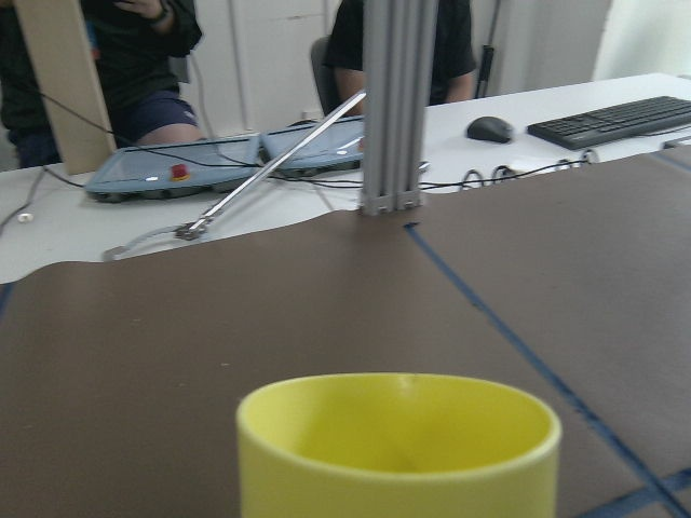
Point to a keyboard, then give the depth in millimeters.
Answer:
(605, 119), 1087 millimeters

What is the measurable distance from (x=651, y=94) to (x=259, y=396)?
4.818ft

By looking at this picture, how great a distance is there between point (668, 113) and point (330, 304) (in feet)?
3.410

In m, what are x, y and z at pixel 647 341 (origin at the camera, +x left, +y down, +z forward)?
(-0.231, 0.061, 0.384)

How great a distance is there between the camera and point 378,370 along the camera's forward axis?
1.219 feet

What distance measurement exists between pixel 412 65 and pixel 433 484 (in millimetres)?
464

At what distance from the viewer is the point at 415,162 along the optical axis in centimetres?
55.5

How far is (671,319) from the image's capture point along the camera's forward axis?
40.3 cm

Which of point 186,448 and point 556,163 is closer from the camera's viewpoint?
point 186,448

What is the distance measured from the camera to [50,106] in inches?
40.78

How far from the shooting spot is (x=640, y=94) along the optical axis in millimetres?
1283

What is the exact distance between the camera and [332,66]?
151.0cm

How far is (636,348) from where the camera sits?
37.9 cm

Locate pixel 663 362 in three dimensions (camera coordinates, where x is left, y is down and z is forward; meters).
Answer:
(-0.231, 0.073, 0.364)

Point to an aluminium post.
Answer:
(398,107)

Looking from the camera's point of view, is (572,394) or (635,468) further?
(572,394)

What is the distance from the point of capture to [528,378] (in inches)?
14.06

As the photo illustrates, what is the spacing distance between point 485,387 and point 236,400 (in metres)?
0.232

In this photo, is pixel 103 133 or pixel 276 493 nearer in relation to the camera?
pixel 276 493
